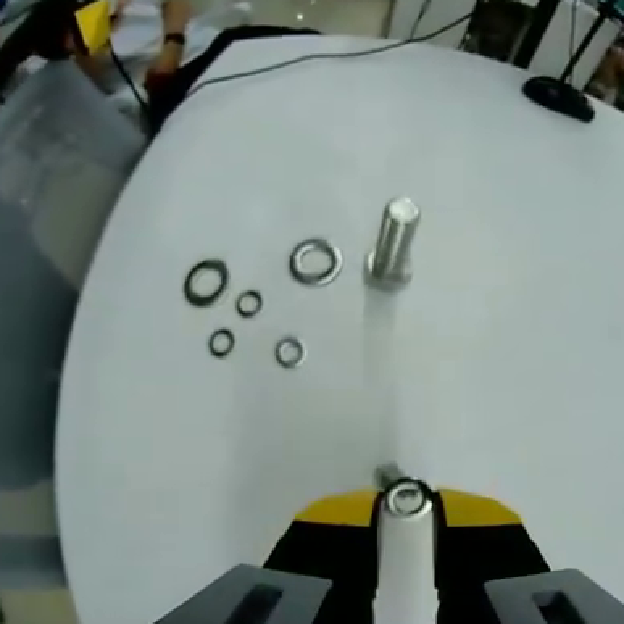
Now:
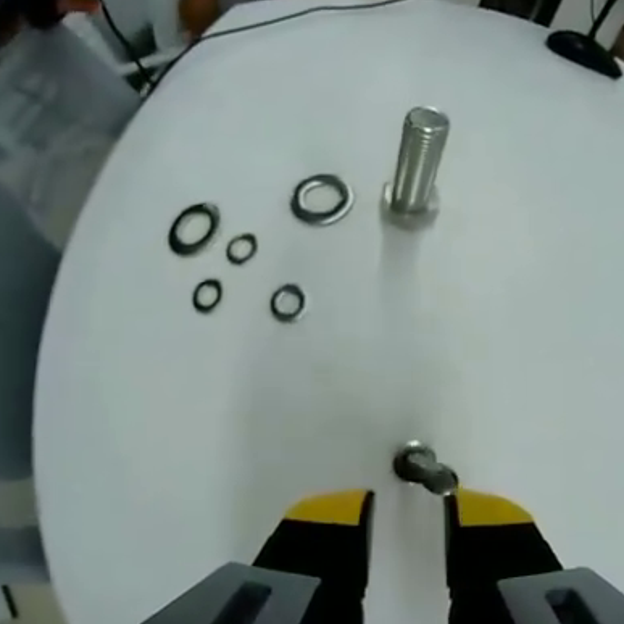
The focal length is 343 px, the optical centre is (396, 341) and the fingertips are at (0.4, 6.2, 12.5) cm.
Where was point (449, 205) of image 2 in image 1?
[423, 265]
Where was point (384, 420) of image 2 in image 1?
[366, 448]
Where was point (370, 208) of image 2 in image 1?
[355, 272]
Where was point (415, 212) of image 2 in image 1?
[392, 277]
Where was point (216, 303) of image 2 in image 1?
[228, 350]
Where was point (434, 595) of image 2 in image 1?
[422, 597]
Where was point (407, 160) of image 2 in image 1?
[385, 239]
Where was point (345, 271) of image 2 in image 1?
[336, 327]
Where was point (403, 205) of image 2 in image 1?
[383, 272]
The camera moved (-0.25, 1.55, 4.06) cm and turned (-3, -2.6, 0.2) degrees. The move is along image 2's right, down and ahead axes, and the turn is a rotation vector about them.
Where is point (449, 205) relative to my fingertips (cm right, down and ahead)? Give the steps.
In image 1: (423, 265)
Lens distortion: too large to triangulate
Estimated depth ≈ 18.4 cm
Right of the camera ≈ 3.0 cm
Down from the camera ≈ -7.8 cm
From the fingertips = (right, down, depth) − fingertips = (3.0, -7.8, 18.4) − (0.4, 6.2, 12.5) = (2.6, -14.0, 5.9) cm
Would closing now pinch that exact spot? no
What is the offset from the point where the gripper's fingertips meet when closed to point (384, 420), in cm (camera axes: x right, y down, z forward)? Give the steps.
In image 1: (366, 448)
Lens distortion: small
Corrected for the turn = (366, 448) rotated by (3, 2.6, -0.2) degrees = (382, 428)
Shift in y = 428 − 420 = 8 px, too small to triangulate
Estimated depth ≈ 15.2 cm
Right of the camera = (x − centre x) × depth / focal length = (384 − 396) × 15.2 / 343 = -0.5 cm
Down from the camera = (y − centre y) × depth / focal length = (420 − 341) × 15.2 / 343 = 3.5 cm
From the fingertips = (right, down, depth) − fingertips = (-0.5, 3.5, 15.2) − (0.4, 6.2, 12.5) = (-0.9, -2.7, 2.7) cm
Would closing now pinch that exact spot? no
